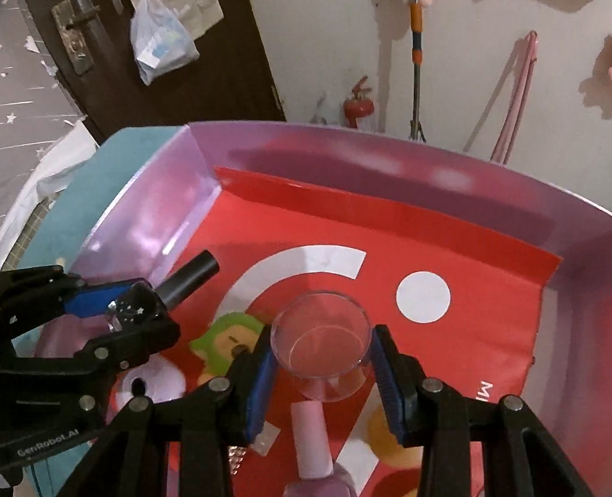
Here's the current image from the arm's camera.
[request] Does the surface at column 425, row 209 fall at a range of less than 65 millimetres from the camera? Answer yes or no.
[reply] No
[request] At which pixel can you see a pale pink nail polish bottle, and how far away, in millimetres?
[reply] column 319, row 479, 98 millimetres
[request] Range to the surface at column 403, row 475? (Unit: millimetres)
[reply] 101 millimetres or so.
